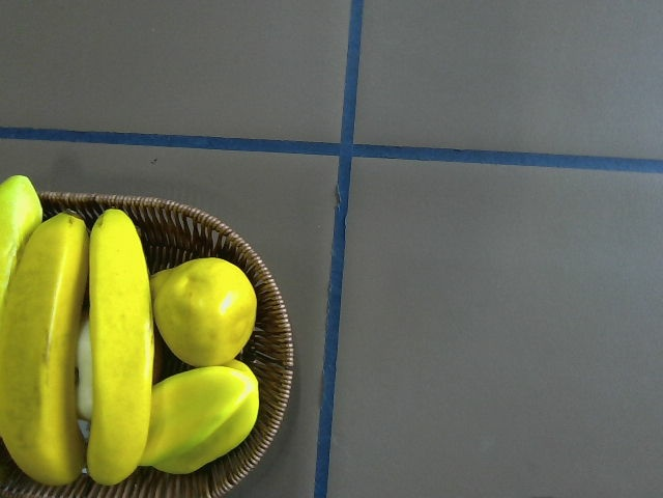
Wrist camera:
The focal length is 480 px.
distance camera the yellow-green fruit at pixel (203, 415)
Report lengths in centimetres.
31.4 cm.

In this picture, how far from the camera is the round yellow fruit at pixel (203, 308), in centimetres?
30.6 cm.

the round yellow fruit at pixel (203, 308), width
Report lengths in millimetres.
66 mm.

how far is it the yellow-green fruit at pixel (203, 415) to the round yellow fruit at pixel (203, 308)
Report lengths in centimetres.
7.1 cm.

